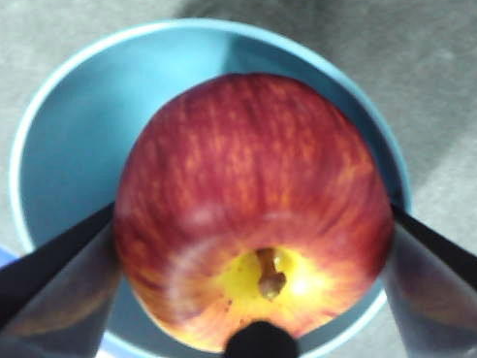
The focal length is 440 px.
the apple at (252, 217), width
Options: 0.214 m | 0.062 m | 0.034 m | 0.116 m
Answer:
0.062 m
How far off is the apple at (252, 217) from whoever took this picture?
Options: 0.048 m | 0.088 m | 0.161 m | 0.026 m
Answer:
0.088 m
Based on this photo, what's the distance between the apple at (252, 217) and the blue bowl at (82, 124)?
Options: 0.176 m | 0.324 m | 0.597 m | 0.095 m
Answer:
0.095 m
